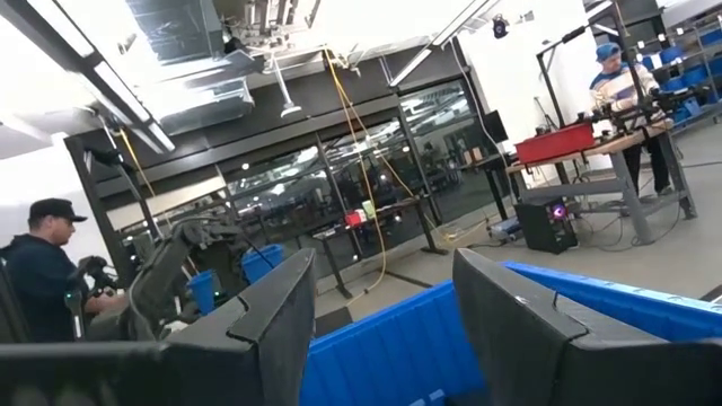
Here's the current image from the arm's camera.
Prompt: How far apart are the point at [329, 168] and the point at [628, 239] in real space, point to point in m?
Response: About 3.37 m.

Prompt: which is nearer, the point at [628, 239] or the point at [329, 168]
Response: The point at [628, 239].

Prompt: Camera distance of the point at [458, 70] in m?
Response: About 5.35 m.

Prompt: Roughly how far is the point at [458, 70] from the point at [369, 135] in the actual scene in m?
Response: About 1.67 m.

